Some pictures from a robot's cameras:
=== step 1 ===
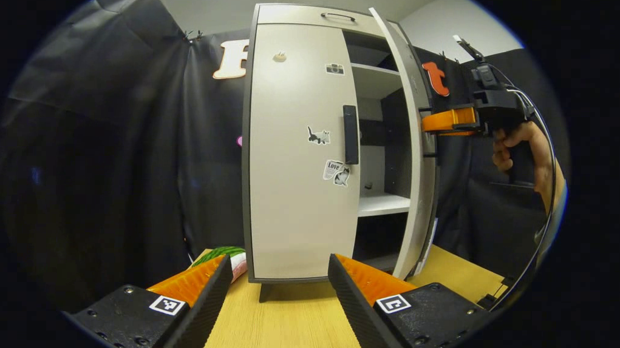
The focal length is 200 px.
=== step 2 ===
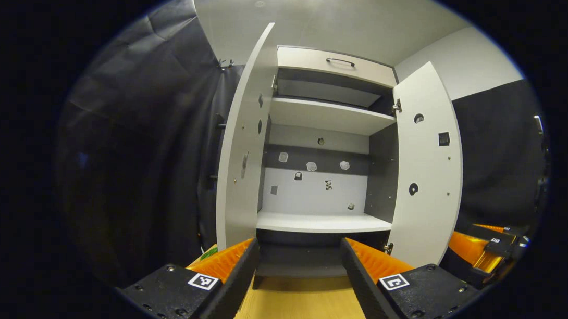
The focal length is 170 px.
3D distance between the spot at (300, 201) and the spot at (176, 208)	657 millimeters
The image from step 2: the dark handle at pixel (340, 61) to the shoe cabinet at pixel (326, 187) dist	628 millimeters
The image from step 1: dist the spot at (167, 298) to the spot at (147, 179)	750 millimeters
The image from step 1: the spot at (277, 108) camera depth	395 millimeters
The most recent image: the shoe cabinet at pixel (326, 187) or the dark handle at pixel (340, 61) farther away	the shoe cabinet
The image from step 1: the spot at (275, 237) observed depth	419 millimeters
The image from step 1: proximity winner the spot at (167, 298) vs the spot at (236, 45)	the spot at (167, 298)
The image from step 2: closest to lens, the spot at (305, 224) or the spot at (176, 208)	the spot at (305, 224)
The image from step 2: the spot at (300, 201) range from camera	751 millimeters
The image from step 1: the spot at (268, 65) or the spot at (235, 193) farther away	the spot at (235, 193)
